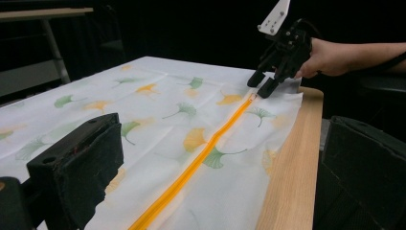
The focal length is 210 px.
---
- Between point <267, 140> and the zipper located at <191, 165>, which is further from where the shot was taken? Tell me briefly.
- Point <267, 140> is the more distant one.
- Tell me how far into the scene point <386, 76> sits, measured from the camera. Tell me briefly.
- Roughly 0.373 m from the viewpoint.
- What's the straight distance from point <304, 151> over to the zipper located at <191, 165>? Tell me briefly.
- I get 0.160 m.
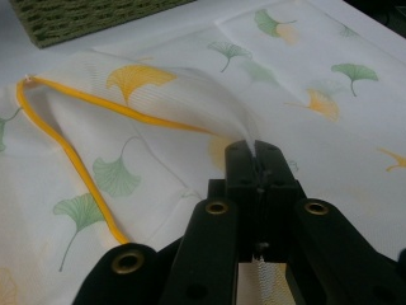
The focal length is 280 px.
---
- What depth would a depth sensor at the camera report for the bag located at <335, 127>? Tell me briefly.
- Estimated at 0.276 m.
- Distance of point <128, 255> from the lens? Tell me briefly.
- Roughly 0.060 m from the viewpoint.
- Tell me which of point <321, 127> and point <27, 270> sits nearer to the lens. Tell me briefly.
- Point <27, 270> is closer to the camera.
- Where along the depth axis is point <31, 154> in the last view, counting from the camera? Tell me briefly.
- 0.261 m or so.
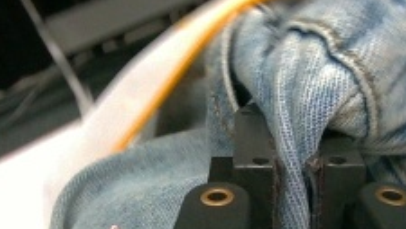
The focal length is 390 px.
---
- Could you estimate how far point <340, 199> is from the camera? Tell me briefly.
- Somewhere near 0.076 m.
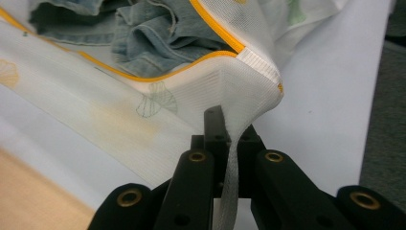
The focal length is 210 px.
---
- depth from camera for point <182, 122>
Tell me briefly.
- Looks like 0.179 m.
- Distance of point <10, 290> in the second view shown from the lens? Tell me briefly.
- Depth: 0.203 m.
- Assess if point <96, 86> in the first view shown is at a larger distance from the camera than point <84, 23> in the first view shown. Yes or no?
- No
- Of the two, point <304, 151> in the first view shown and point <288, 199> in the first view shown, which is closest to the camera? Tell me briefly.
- Point <288, 199> in the first view shown sits closer.
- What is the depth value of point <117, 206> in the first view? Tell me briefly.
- Estimated at 0.213 m.
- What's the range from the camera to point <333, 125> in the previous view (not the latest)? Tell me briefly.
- Point <333, 125> in the previous view (not the latest) sits about 0.083 m away.
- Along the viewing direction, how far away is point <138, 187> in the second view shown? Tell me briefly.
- The depth is 0.241 m.
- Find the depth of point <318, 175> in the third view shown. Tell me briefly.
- Depth: 0.078 m.
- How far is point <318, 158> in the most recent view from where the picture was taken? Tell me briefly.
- Maybe 0.179 m.
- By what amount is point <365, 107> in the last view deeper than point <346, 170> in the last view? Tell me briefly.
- 0.026 m farther.
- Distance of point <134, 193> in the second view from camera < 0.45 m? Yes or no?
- Yes
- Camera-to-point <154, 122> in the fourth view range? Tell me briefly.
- 0.184 m or so.
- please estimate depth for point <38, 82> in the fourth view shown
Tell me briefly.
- Close to 0.214 m.
